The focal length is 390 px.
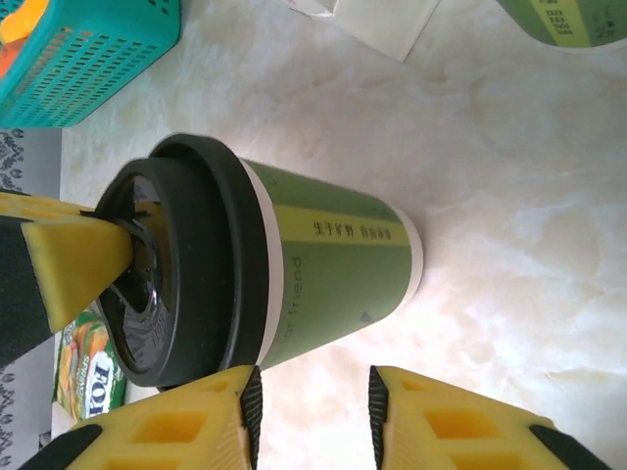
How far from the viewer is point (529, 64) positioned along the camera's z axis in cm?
16.1

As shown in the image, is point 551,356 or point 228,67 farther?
point 228,67

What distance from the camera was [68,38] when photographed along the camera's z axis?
0.950 feet

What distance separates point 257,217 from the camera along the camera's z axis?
0.104m

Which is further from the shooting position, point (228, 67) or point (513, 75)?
point (228, 67)

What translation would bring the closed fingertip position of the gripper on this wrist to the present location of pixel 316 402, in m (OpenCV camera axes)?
(0.001, 0.063, 0.137)

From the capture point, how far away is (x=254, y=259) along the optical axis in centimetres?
10.1

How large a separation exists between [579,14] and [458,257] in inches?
3.94

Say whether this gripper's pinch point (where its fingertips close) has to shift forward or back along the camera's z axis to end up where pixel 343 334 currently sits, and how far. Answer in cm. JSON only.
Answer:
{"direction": "forward", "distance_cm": 5.9}

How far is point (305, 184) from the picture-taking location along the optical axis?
0.135m

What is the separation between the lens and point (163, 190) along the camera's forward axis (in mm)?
104

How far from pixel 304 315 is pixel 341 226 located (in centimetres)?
3.4

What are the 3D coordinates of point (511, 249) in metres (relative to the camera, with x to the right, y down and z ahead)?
(0.084, 0.004, 0.163)

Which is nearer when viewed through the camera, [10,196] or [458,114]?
[10,196]

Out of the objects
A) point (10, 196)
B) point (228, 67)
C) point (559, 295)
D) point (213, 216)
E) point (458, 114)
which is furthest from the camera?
point (228, 67)

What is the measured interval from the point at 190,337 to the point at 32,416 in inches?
26.00

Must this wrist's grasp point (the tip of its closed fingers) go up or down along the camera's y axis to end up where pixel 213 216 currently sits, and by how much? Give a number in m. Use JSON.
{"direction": "up", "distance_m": 0.041}

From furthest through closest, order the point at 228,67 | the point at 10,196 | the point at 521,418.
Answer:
1. the point at 228,67
2. the point at 10,196
3. the point at 521,418

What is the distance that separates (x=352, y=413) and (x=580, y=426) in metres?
0.108

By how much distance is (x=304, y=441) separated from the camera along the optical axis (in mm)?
235

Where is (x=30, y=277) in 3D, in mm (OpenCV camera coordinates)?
(-80, 11, 108)

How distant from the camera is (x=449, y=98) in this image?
18.3cm

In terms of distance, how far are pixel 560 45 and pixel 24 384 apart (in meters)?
0.732

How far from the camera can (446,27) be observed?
0.185 meters

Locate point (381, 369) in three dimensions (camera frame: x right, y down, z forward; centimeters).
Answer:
(1.5, 2.9, 8.7)

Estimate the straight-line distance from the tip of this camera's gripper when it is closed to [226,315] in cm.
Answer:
3.0

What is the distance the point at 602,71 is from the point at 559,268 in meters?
0.076
